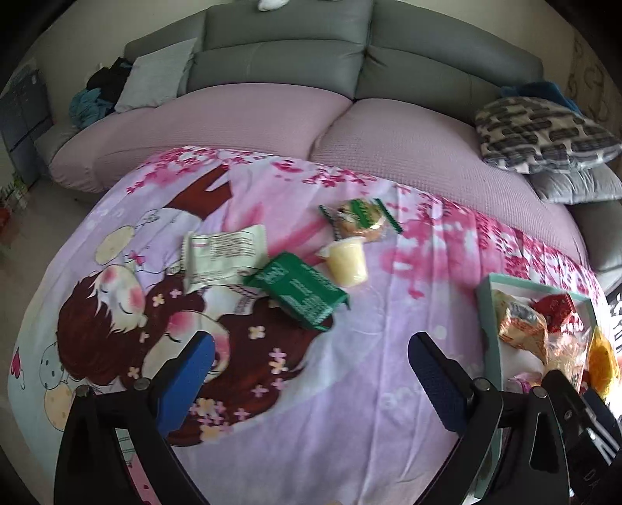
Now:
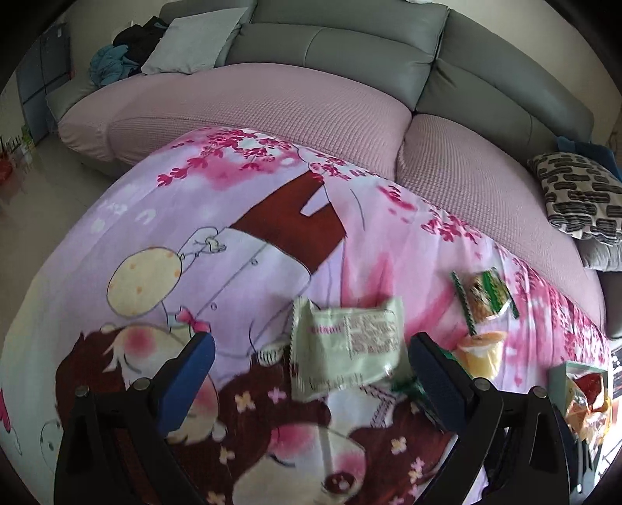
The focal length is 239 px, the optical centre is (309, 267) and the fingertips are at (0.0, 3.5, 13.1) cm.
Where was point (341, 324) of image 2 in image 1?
[209, 242]
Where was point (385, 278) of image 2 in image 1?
[255, 218]
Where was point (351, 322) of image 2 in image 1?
[216, 240]
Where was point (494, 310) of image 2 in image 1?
[362, 226]
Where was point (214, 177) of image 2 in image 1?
[160, 182]
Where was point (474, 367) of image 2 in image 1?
[337, 275]
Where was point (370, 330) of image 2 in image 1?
[228, 243]
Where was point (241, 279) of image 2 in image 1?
[164, 231]
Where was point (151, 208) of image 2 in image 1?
[122, 207]
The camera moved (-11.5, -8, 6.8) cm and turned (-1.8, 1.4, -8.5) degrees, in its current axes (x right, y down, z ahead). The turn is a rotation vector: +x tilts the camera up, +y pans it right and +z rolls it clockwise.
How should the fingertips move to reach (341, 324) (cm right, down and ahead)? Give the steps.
In image 1: (209, 242)
Lens distortion: too large to triangulate
Depth ≈ 14.2 cm
Right of the camera = (x - centre x) * depth / focal length = (341 - 309) * 14.2 / 239 = 1.9 cm
Down from the camera = (y - centre y) * depth / focal length = (324 - 267) * 14.2 / 239 = 3.4 cm
Offset = (right, down, depth) - fingertips = (1.9, 3.4, 14.2) - (0.0, 3.5, 13.1) = (1.9, -0.1, 1.1) cm
Between the fingers? maybe
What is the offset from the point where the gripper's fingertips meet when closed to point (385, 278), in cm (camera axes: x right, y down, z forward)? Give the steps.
In image 1: (255, 218)
Lens distortion: small
Without the rotation = (255, 218) rotated by (1.8, -1.4, 8.5) degrees = (257, 202)
Shift in x = 257 - 385 = -128 px
Pixels from centre = 257 - 309 = -52 px
Depth = (focal length * move right - pixels from centre * move ahead) / shift = (239 * (-11.5) - (-52) * 6.8) / (-128) = (-2748.5 - (-353.6)) / (-128) = -2394.9 / (-128) = 18.7 cm
Right of the camera = (x - centre x) * depth / focal length = (385 - 309) * 18.7 / 239 = 5.9 cm
Down from the camera = (y - centre y) * depth / focal length = (278 - 267) * 18.7 / 239 = 0.9 cm
Offset = (right, down, depth) - fingertips = (5.9, 0.9, 18.7) - (0.0, 3.5, 13.1) = (5.9, -2.6, 5.6) cm
Between the fingers? no
